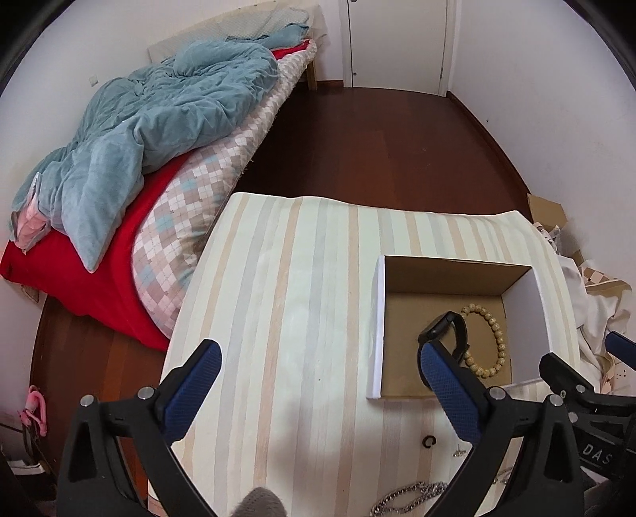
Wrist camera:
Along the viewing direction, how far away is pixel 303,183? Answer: It's 101.6 centimetres away.
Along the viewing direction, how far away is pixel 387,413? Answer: It's 20.1 centimetres away.
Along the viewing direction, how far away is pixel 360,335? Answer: It's 24.5 centimetres away.
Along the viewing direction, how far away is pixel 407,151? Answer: It's 111.7 centimetres away.
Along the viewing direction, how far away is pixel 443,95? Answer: It's 158.6 centimetres away.
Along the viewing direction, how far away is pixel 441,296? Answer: It's 25.3 centimetres away.
